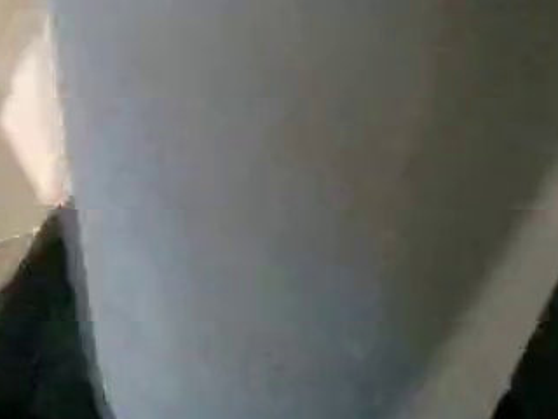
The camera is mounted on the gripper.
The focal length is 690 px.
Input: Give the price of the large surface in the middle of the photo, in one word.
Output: Unknown
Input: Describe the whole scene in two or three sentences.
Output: A large, plain bluish-grey surface fills most of the view, turning darker and browner toward the upper right. Dark shapes sit in the lower left and lower right corners, and a pale, bright patch is at the upper left. The image is too blurry to say for certain what the objects are.
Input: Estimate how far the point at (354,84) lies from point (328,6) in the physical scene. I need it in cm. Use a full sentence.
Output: The estimated distance from the point at (354,84) to point (328,6) is 0.5 cm.
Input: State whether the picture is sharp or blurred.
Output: Blurred
